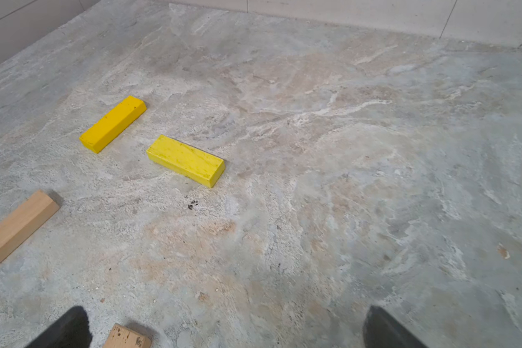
(1) In which direction and by how much should the end effector translate sideways to align with the yellow block near column 173, row 155?
Solution: 5.6 centimetres to the left
(2) Along the gripper's axis, how far is the yellow block near column 173, row 155 ahead of the jaws?
Solution: About 22.0 centimetres
